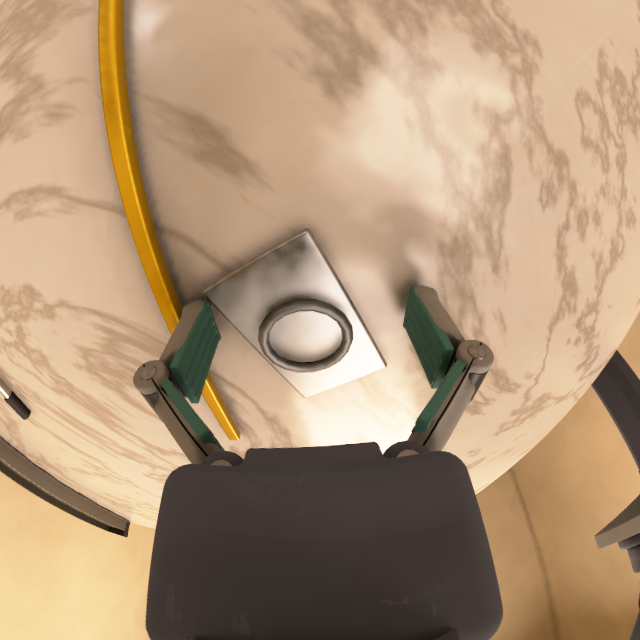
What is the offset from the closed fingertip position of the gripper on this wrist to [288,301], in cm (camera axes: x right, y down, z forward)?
(-1.0, -0.5, -0.4)

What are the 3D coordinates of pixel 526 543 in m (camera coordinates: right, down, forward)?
(1.784, 1.931, 1.376)

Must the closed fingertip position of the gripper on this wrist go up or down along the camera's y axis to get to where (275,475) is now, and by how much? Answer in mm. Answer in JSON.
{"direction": "down", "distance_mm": 36}

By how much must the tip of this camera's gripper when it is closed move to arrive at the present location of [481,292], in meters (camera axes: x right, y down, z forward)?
(0.097, -0.012, 0.005)

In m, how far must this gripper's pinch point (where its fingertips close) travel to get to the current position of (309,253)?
0.031

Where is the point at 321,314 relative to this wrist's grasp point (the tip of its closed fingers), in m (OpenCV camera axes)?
(0.006, 0.001, 0.002)

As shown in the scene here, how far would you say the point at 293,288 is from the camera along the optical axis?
12.8cm

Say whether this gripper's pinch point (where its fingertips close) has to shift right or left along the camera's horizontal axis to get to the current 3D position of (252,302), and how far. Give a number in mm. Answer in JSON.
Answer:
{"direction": "left", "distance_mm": 27}

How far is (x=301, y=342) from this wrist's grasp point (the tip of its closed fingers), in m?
0.021

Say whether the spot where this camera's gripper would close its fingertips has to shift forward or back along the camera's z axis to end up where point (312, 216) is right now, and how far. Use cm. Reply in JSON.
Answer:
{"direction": "back", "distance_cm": 2.5}

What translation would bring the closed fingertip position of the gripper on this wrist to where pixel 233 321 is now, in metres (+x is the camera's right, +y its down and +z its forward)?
(-0.039, 0.005, 0.001)

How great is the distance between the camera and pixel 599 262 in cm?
12.9

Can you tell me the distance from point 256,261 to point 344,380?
0.094 m

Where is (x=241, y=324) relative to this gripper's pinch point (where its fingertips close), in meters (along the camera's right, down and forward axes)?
(-0.035, 0.006, 0.003)

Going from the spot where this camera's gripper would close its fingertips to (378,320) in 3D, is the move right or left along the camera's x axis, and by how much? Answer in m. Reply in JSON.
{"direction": "right", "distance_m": 0.037}

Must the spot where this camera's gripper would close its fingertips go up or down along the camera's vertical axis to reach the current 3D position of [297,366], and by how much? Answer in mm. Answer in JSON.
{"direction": "down", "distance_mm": 30}

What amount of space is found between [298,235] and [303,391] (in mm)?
104

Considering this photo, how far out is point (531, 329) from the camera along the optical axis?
0.540ft

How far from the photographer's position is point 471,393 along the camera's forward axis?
0.089m

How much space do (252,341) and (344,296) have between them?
0.180ft
